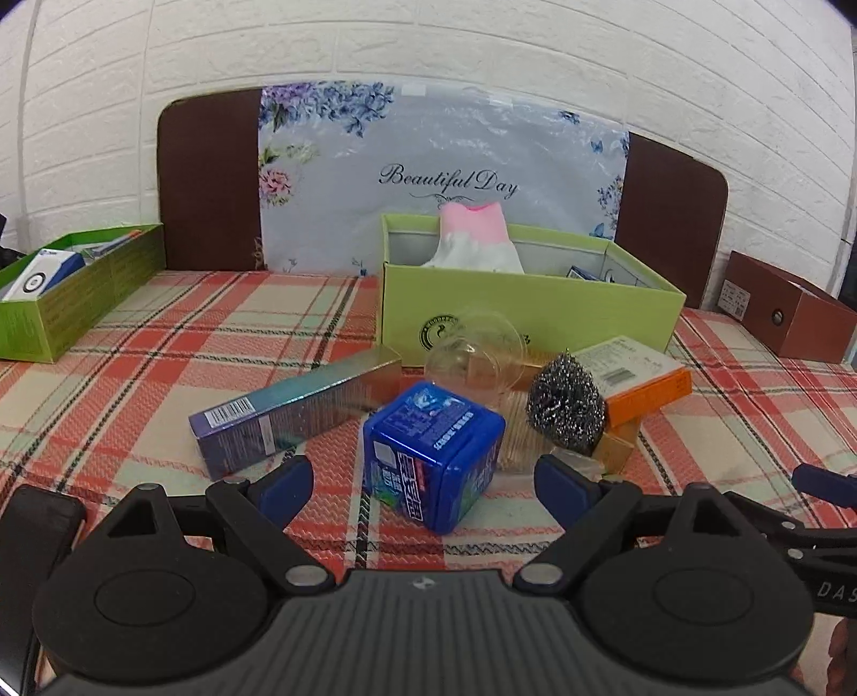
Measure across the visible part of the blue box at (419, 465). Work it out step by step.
Actual size ≈ 6.8 cm
Edges: (396, 508), (459, 396)
Size in the image = √((459 - 396)² + (508 - 396)²) = 129 px
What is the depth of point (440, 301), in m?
0.285
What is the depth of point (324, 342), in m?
0.338
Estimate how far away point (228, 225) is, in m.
0.458
